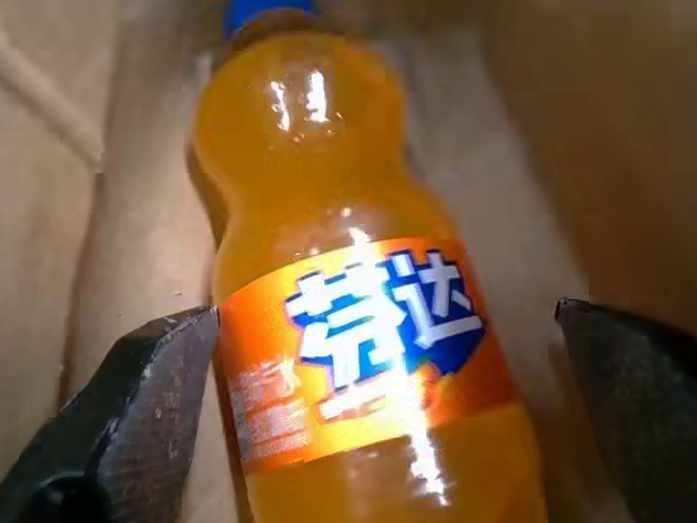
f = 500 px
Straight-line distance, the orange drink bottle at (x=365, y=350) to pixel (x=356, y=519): 1.1 inches.
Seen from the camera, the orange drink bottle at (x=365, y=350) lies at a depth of 3.4 inches.
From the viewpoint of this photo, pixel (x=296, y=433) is 3.4 inches away.
